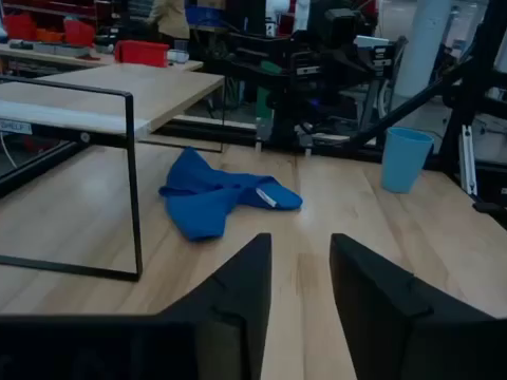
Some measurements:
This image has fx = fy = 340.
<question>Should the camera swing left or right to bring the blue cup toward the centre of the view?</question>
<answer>right</answer>
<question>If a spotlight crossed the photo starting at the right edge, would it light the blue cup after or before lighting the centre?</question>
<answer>before</answer>
